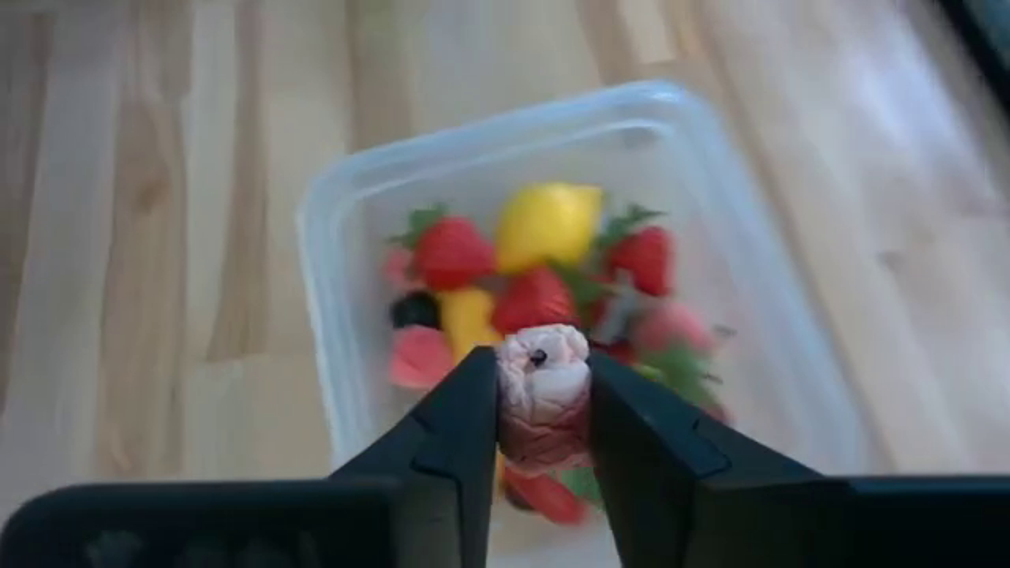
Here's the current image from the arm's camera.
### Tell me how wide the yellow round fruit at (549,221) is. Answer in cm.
about 4.6 cm

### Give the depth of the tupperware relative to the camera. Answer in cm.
about 21.2 cm

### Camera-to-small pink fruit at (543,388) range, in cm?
about 9.4 cm

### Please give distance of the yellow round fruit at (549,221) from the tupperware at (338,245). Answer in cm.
about 8.9 cm

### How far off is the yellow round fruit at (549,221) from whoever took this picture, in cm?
about 22.4 cm

